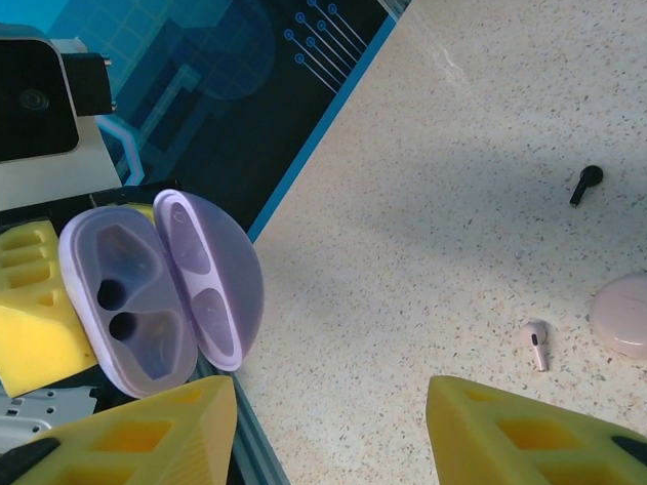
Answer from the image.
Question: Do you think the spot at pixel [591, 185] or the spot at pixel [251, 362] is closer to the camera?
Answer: the spot at pixel [591, 185]

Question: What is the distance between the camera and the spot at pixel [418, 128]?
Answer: 0.505 m

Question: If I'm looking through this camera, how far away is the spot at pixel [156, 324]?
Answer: 0.104 m

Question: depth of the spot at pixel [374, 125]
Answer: 0.592 m

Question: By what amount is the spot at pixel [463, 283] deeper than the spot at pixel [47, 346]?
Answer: 0.238 m

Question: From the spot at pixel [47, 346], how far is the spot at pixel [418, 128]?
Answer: 0.476 m

